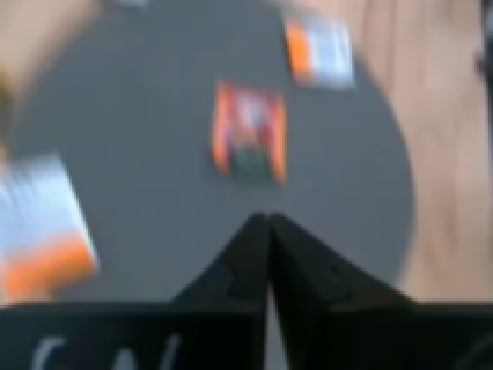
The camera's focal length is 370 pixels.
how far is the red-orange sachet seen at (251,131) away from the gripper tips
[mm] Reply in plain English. Distance from the claw tips to the red-orange sachet seen at (251,131) is estimated at 234 millimetres.
